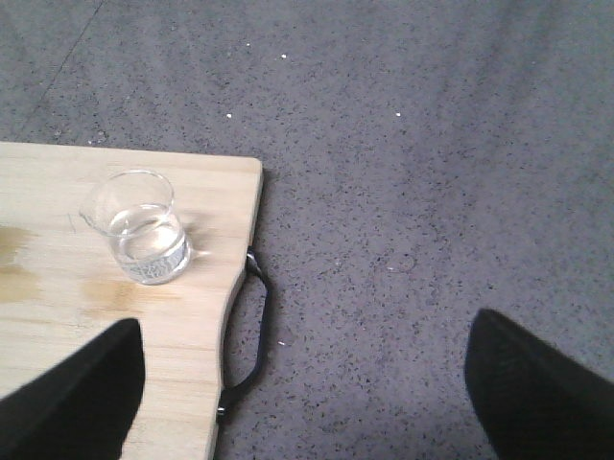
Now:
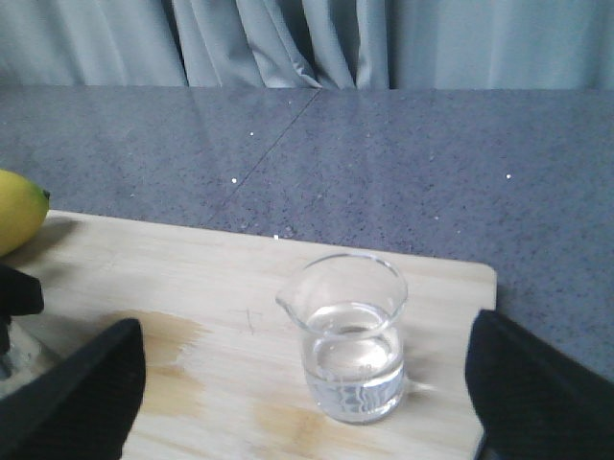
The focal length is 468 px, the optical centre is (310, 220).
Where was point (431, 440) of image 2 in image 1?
[205, 285]
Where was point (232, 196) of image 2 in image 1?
[42, 102]
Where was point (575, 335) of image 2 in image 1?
[311, 203]
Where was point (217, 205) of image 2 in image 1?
[27, 112]
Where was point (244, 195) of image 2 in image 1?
[53, 100]
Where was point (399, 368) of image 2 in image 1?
[180, 243]
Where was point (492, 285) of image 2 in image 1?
[257, 173]
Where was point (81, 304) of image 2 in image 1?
out of view
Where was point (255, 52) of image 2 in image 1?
out of view
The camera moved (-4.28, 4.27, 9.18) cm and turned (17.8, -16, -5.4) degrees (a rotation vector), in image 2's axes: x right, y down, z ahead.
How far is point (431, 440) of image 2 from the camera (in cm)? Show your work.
Match in image 1: (205, 285)
Lens distortion: small
With the camera's turn undone = (205, 285) rotated by (-17.8, 16, 5.4) degrees = (321, 437)
Parallax in x = 321 - 431 = -110 px
Pixels from centre = 321 - 310 = 11 px
Depth = (focal length * move right - pixels from centre * move ahead) / parallax = (468 * (-4.28) - 11 * 9.18) / (-110) = (-2003.04 - 100.98) / (-110) = -2104.02 / (-110) = 19.1 cm
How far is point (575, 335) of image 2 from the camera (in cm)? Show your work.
Match in image 1: (311, 203)
Lens distortion: small
With the camera's turn undone = (311, 203) rotated by (-17.8, 16, 5.4) degrees = (443, 362)
Parallax in x = 443 - 575 = -132 px
Pixels from centre = 443 - 310 = 133 px
Depth = (focal length * move right - pixels from centre * move ahead) / parallax = (468 * (-4.28) - 133 * 9.18) / (-132) = (-2003.04 - 1220.94) / (-132) = -3223.98 / (-132) = 24.4 cm
